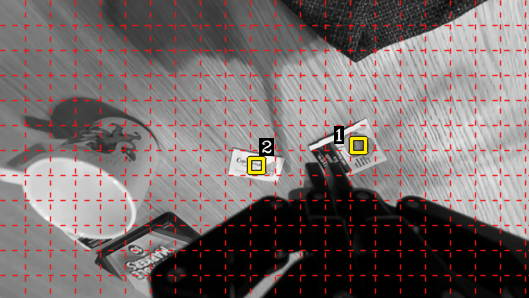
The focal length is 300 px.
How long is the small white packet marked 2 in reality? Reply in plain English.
It's about 58 millimeters long.
